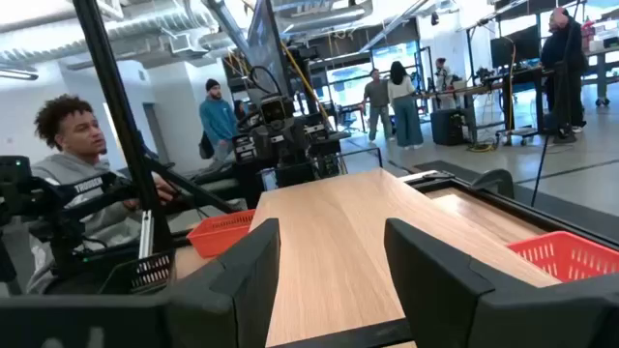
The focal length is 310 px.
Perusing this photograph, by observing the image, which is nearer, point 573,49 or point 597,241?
point 597,241

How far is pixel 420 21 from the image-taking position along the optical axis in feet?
16.913

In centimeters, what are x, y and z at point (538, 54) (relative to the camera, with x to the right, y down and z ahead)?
(273.8, -144.0, 367.0)

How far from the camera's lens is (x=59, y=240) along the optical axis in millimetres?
775

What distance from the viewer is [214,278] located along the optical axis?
0.209 ft

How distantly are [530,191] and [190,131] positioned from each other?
4.641m

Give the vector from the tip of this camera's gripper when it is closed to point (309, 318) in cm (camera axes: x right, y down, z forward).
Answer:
(-0.9, 6.6, 7.6)

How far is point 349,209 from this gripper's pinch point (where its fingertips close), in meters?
0.252

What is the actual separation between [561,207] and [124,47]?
5.285 meters

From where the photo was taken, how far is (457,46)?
5077 millimetres

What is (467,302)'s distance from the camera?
0.202 feet

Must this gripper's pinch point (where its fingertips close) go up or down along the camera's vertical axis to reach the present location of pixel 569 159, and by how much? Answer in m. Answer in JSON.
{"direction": "up", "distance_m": 0.192}

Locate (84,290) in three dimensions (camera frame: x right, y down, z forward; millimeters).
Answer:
(-550, 283, 768)

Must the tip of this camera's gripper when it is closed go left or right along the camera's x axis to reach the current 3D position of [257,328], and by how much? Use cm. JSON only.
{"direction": "left", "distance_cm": 2.2}

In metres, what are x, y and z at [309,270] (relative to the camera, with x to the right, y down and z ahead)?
(0.002, 0.073, 0.242)

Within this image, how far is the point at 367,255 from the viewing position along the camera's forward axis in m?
0.245

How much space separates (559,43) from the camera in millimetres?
3527

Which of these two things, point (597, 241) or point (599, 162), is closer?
point (597, 241)

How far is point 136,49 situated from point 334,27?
3.025 metres

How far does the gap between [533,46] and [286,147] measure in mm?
4384

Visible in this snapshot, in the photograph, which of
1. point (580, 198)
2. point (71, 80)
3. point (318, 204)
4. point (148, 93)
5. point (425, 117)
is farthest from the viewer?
point (425, 117)

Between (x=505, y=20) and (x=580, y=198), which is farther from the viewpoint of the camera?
(x=505, y=20)

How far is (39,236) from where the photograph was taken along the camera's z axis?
0.762m

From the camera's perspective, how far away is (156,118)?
497.7 cm

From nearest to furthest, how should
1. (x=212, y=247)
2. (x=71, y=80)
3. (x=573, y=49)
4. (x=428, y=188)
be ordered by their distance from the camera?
(x=212, y=247), (x=428, y=188), (x=573, y=49), (x=71, y=80)

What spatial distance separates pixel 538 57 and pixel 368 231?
4557 millimetres

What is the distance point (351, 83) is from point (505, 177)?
4.871 m
